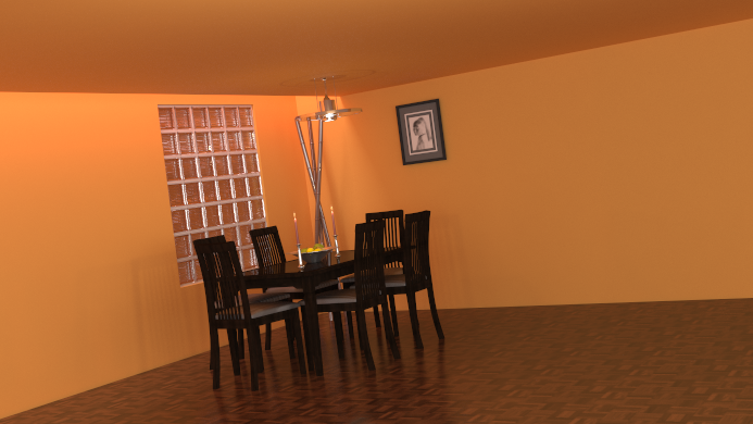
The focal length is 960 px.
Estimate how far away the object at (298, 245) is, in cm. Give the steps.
Edge pixels: (293, 212), (302, 269)
Real span ≈ 33.6 cm
Apparent span = sqrt((302 - 293)^2 + (269 - 212)^2) = 58 px
Depth = focal length * real span / apparent span = 960 * 33.6 / 58 = 556.1 cm
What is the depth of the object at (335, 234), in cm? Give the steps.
Edge pixels: (332, 206), (337, 256)
Real span ≈ 32.1 cm
Apparent span = sqrt((337 - 332)^2 + (256 - 206)^2) = 50 px
Depth = focal length * real span / apparent span = 960 * 32.1 / 50 = 616.3 cm
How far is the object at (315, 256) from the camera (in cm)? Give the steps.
Edge pixels: (297, 257), (338, 255)
Real span ≈ 25.2 cm
Apparent span = sqrt((338 - 297)^2 + (257 - 255)^2) = 41 px
Depth = focal length * real span / apparent span = 960 * 25.2 / 41 = 590.0 cm
